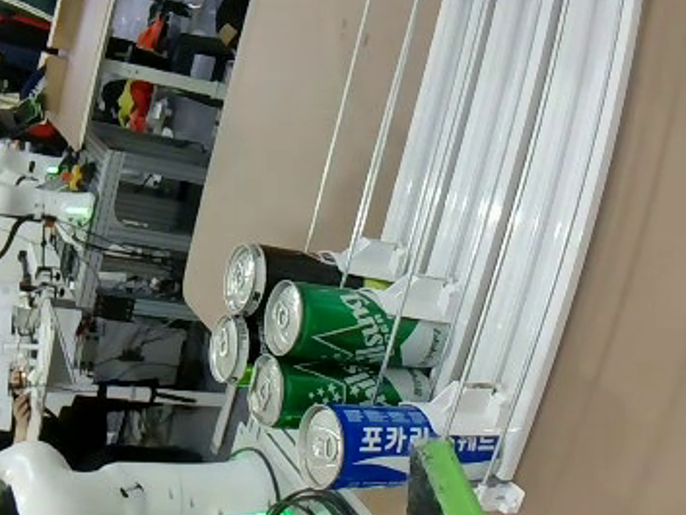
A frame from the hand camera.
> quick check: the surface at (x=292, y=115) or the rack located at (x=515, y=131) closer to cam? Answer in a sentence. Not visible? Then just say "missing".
The rack located at (x=515, y=131) is in front.
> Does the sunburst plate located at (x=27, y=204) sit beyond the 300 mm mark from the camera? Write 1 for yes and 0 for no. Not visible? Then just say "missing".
missing
